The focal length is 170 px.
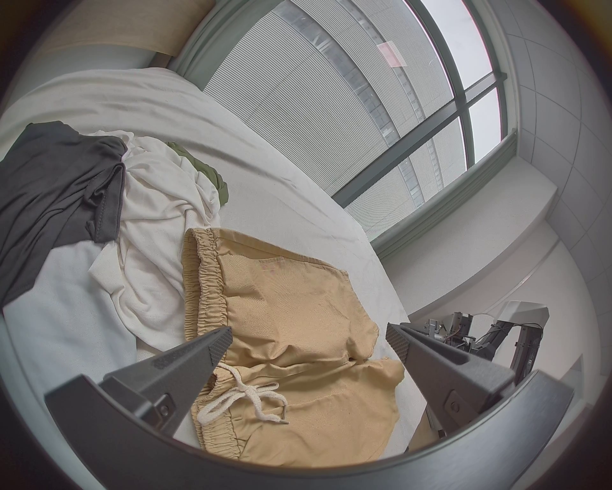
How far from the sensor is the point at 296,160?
1172mm

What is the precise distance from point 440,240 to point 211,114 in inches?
93.12

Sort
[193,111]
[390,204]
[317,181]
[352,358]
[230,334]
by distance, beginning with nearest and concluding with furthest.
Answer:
1. [230,334]
2. [352,358]
3. [193,111]
4. [317,181]
5. [390,204]

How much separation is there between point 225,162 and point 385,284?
3.322ft

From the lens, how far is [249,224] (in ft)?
1.06

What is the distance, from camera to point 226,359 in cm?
13.3

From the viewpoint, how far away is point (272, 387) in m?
0.15

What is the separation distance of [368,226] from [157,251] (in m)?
1.82

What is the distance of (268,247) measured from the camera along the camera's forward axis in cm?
28.8

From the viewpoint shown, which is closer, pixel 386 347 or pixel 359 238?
pixel 386 347

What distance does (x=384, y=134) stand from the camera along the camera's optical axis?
3.725ft

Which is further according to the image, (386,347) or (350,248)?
(350,248)

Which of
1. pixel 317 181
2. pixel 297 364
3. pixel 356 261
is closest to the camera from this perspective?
pixel 297 364

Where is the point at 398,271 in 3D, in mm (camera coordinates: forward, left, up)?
(1900, -1163, -331)

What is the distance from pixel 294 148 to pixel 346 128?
1.406ft

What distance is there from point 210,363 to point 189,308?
0.295ft

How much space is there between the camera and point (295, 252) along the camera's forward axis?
392 millimetres

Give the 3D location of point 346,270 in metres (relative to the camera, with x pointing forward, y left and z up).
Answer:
(0.569, -0.144, -0.090)

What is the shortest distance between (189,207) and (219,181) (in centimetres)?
12.3

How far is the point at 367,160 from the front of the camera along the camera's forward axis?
1.30 meters

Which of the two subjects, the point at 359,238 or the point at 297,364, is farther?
the point at 359,238

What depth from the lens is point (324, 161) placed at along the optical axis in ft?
4.04

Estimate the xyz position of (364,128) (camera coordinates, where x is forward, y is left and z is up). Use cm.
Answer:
(108.1, -45.4, 91.3)
